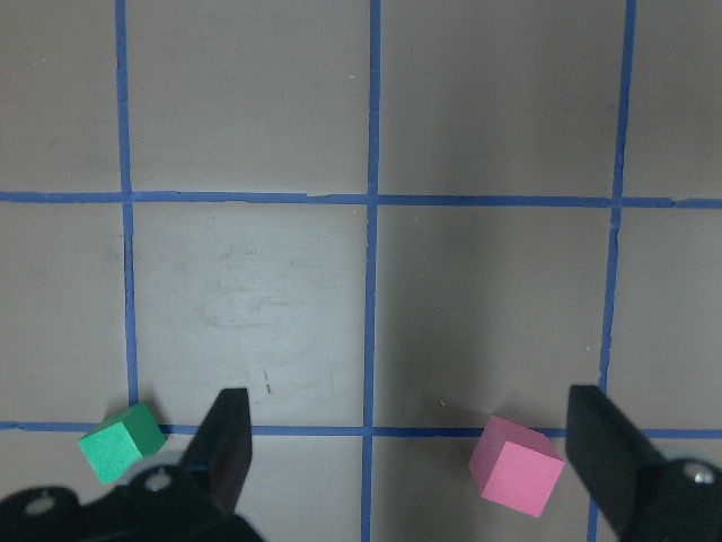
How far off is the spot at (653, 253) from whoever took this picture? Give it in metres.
about 0.519 metres
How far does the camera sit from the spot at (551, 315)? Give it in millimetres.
about 526 millimetres
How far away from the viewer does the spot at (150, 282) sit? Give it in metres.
about 0.519 metres
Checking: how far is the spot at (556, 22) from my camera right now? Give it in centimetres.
about 49.2 centimetres
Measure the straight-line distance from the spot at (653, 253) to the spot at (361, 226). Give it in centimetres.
about 28.9 centimetres
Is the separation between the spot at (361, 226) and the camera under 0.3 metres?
no
